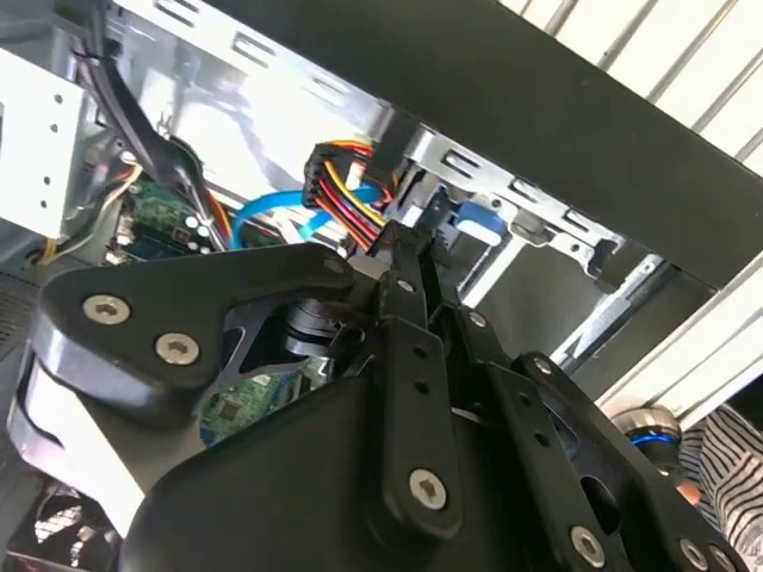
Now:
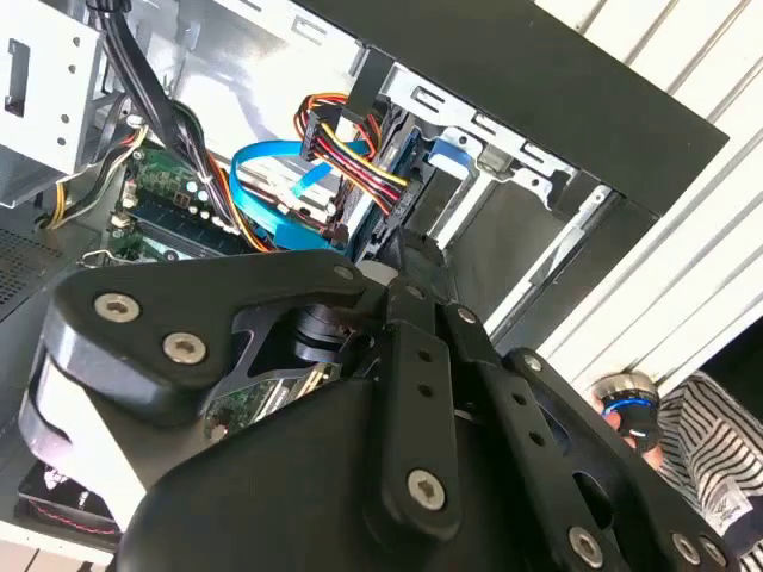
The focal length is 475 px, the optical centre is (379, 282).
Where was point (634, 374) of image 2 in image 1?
[655, 409]
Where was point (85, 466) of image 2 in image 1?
on the gripper
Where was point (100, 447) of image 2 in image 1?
on the gripper
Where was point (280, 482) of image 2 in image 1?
on the gripper
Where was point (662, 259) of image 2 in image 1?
hidden
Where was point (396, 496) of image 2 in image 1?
on the gripper
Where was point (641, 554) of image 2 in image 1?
on the gripper
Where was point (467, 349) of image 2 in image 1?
on the gripper
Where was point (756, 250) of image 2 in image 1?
out of view
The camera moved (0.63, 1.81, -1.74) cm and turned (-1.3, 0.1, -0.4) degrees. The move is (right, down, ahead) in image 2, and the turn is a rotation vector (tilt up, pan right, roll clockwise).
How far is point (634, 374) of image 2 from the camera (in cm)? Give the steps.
Same point in image 1: (655, 409)
Lens distortion: small
With the camera's turn undone = (655, 409) rotated by (1.3, -0.1, 0.4) degrees = (651, 399)
Shift in y = 399 - 374 = 25 px
Pixels from centre = 399 - 282 = 117 px
Depth = (focal length × move down - pixels from centre × move ahead) / shift = (475 × 1.81 - 117 × (-1.74)) / 25 = (859.75 - (-203.58)) / 25 = 1063.33 / 25 = 42.5 cm
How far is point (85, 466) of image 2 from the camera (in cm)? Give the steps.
Same point in image 1: it moves with the camera, so can't triangulate
Depth by eye ≈ 6.8 cm
